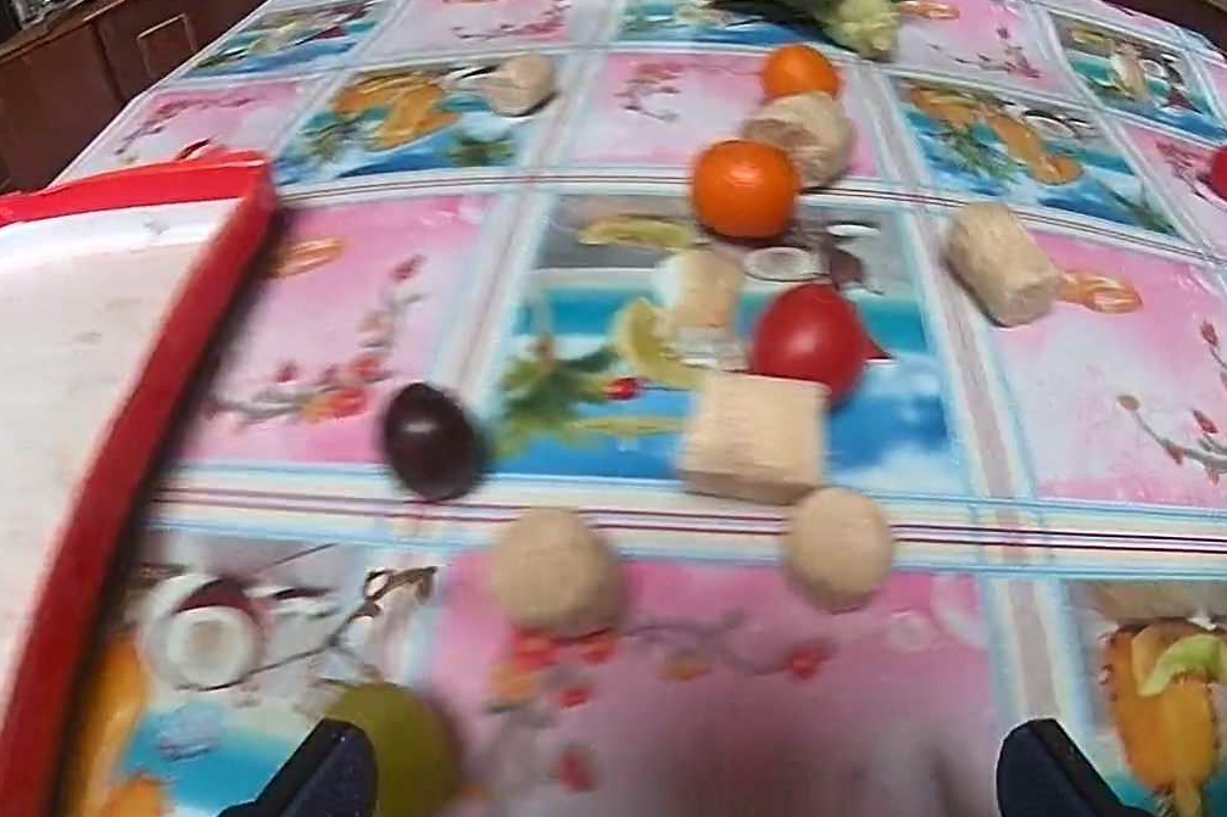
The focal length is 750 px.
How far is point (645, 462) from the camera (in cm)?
18.0
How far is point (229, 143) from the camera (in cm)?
28.8
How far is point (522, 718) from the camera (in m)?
0.14
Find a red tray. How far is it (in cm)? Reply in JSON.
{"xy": [123, 425], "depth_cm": 14.8}
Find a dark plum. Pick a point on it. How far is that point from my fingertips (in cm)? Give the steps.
Where the fingertips would meet: at (683, 704), depth ≈ 13.1 cm
Dark plum: at (434, 440), depth ≈ 15.9 cm
Ahead = object depth − fingertip depth = 15.9 − 13.1 = 2.8 cm
Right of the fingertips ≈ -5.5 cm
Down from the fingertips ≈ -5.0 cm
Total distance = √(ahead² + right² + down²) = √(2.8² + (-5.5)² + (-5.0)²) = 7.9 cm
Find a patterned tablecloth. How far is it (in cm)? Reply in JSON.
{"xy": [1122, 352], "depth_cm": 21.1}
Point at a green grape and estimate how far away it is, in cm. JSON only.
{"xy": [403, 754], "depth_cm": 12.3}
